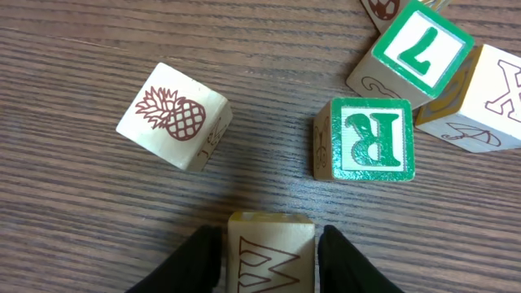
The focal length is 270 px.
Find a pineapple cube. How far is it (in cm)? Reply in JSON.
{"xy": [175, 118], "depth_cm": 9.4}
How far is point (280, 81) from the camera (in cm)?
13.0
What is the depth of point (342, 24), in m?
0.135
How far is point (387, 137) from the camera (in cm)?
9.2
